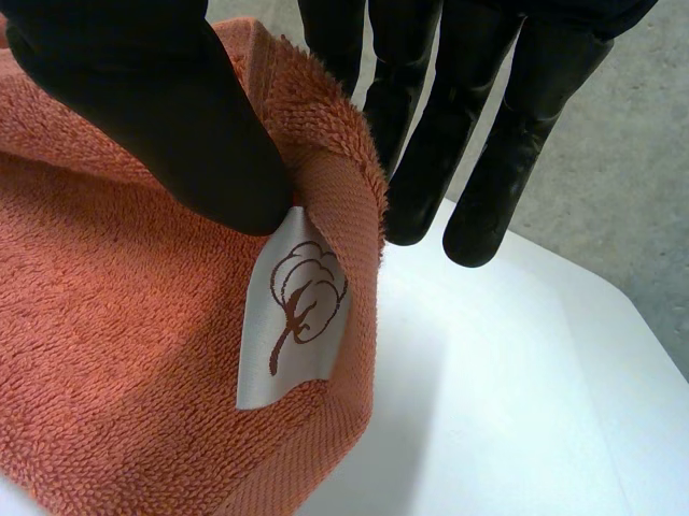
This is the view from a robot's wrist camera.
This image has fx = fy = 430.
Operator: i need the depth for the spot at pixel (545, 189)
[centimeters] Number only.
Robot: 60.5
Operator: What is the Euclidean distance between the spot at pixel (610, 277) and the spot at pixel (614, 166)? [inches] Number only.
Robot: 6.5
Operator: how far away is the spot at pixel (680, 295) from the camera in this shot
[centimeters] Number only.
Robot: 59.3
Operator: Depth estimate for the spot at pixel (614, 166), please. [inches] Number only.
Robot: 22.3
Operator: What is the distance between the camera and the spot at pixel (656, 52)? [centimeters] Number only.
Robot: 51.2
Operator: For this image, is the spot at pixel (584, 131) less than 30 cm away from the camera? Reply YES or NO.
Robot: NO
